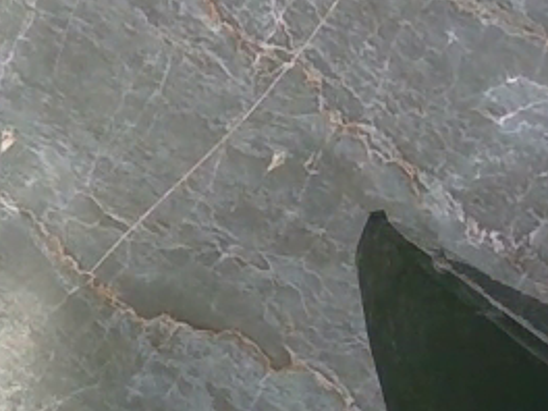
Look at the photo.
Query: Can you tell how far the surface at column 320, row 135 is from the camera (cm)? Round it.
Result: 19 cm
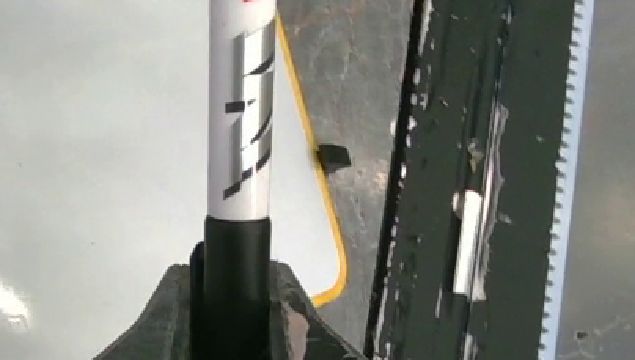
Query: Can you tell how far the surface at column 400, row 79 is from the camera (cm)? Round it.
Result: 48 cm
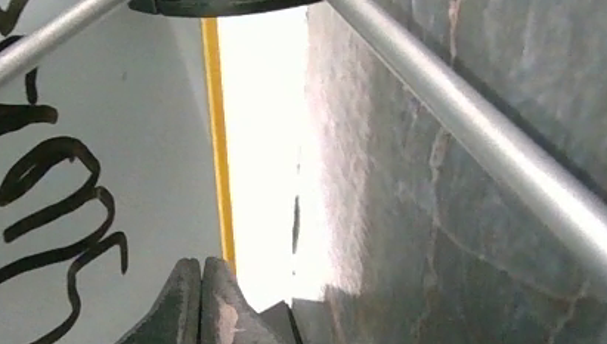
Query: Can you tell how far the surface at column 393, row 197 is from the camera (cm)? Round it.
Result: 12 cm
